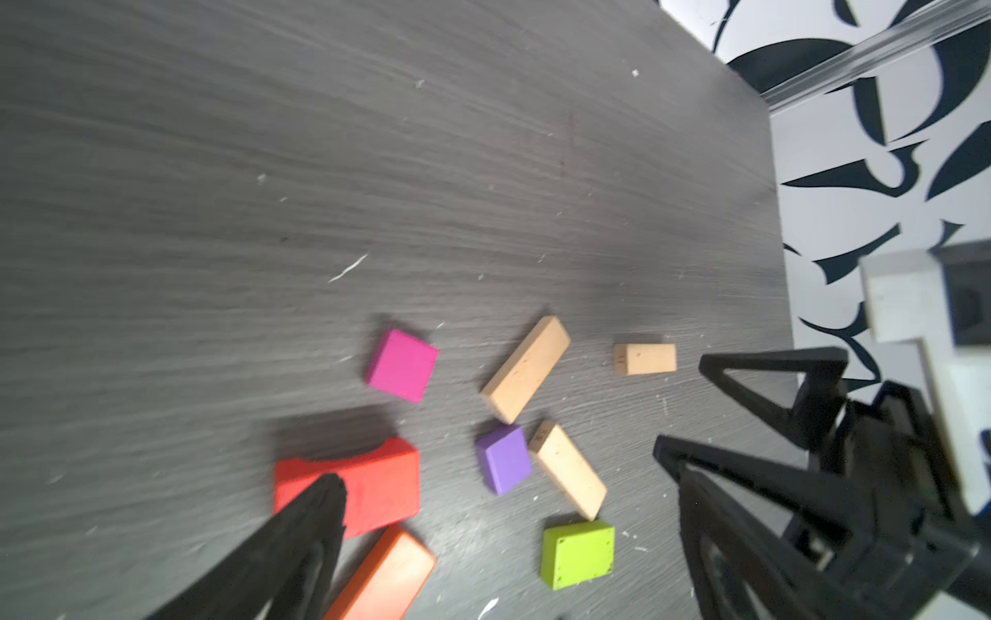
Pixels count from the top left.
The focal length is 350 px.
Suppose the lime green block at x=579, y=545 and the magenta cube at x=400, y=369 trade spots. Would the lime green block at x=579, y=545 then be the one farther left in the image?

yes

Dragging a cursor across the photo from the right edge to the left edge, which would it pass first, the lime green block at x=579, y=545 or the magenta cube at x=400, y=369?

the lime green block

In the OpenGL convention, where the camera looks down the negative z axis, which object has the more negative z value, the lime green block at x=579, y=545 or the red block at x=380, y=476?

the lime green block

